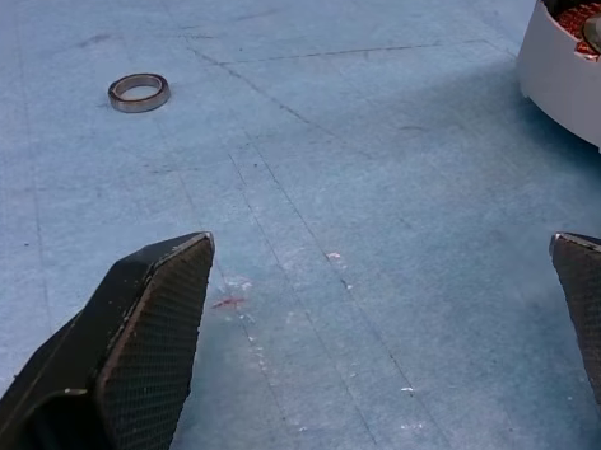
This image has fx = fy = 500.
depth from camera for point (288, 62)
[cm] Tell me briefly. It's about 20.0 cm away.
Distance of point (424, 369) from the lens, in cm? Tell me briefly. Roughly 10.7 cm from the viewpoint.
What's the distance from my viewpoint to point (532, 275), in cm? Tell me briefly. About 12.3 cm from the camera.
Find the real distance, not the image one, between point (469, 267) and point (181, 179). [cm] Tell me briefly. Just about 8.6 cm.
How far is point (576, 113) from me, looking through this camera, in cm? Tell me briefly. The depth is 14.1 cm.
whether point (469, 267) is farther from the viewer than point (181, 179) no
